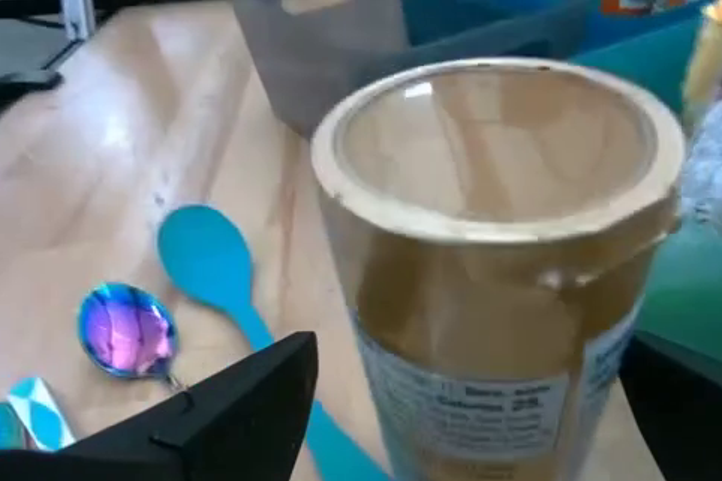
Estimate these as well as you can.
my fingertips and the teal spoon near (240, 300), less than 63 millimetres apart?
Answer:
nope
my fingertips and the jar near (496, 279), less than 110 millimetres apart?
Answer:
yep
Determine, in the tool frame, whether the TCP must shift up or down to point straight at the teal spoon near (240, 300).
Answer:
down
